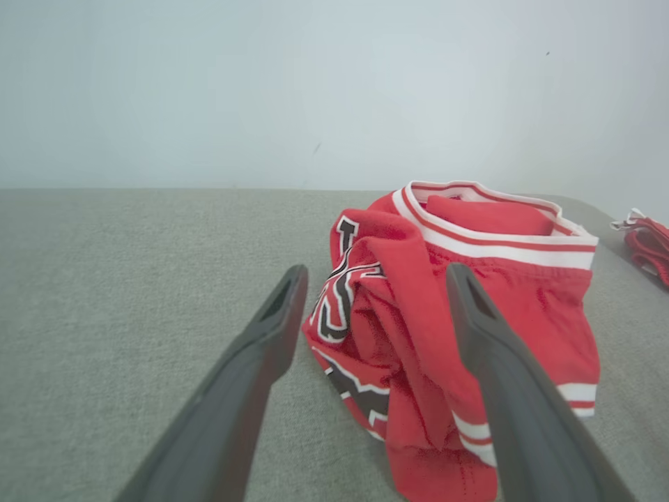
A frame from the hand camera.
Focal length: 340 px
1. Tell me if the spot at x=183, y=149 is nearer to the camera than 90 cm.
yes
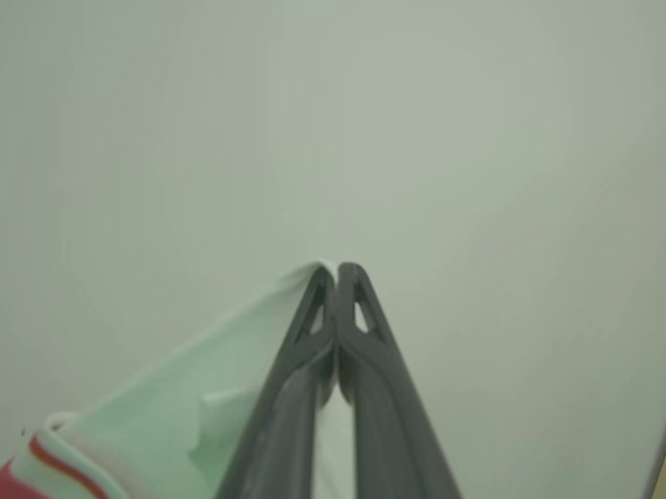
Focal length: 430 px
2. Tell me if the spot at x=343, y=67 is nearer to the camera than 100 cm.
yes
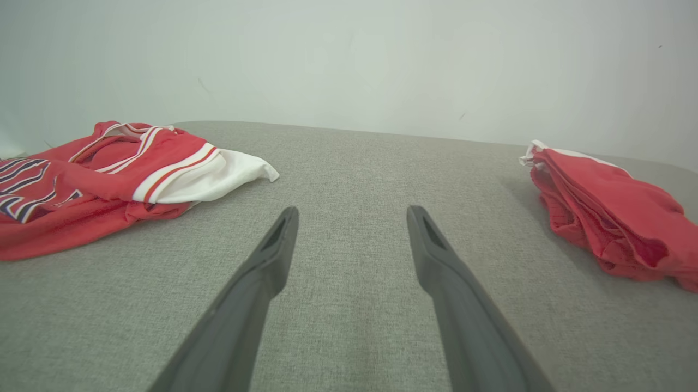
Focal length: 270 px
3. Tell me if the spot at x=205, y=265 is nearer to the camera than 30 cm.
yes
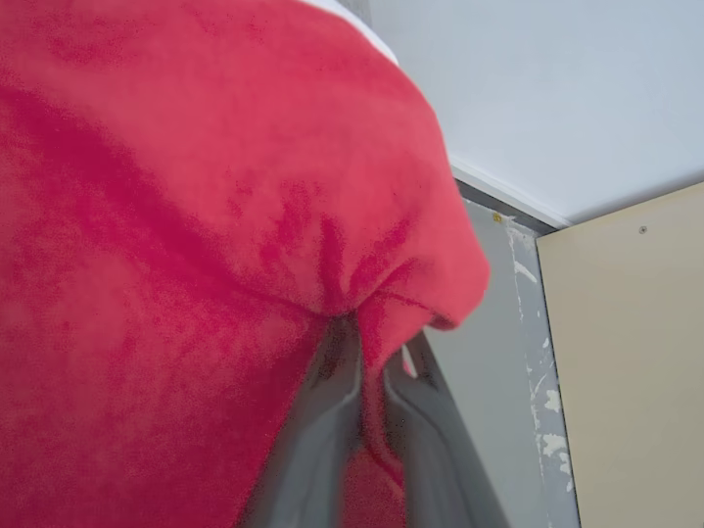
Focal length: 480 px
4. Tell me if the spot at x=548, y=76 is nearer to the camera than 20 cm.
no
